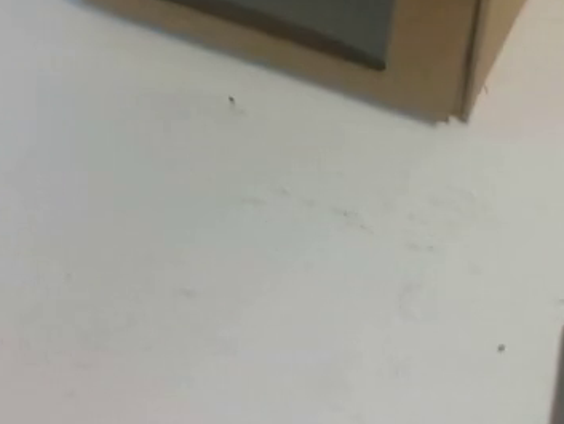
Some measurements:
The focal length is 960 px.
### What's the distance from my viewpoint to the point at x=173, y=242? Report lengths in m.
It's about 0.595m away.

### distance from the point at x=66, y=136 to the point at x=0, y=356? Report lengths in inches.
It's about 6.3in.

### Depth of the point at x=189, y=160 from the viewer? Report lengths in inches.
It's roughly 24.7in from the lens.

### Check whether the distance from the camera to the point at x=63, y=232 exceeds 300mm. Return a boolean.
True

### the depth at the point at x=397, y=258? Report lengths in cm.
About 57.7cm from the camera.

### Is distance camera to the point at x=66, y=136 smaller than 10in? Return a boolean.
False

